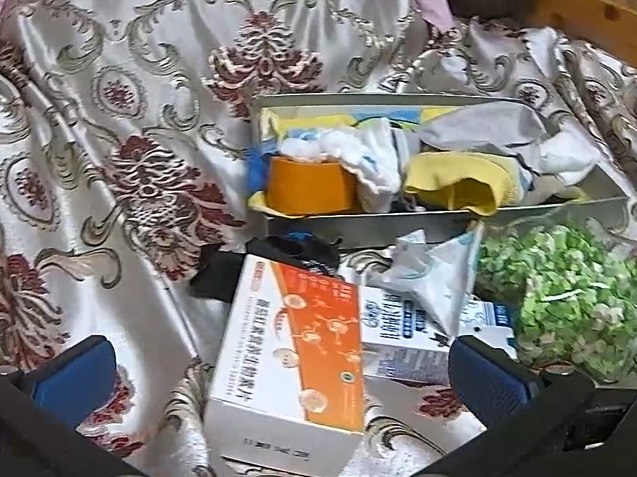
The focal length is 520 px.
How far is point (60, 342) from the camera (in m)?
0.279
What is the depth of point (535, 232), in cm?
38.1
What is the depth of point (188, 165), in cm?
47.6
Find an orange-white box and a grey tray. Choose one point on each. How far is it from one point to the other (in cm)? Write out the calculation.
Orange-white box: pixel (285, 404), depth ≈ 23.4 cm
Grey tray: pixel (607, 205), depth ≈ 42.2 cm
Difference in the image plane ≈ 32.3 cm
Depth difference = 42.2 - 23.4 = 18.8 cm
Straight-line distance = sqrt(difference in the image plane^2 + depth difference^2) = sqrt(32.3^2 + 18.8^2) = 37.4 cm
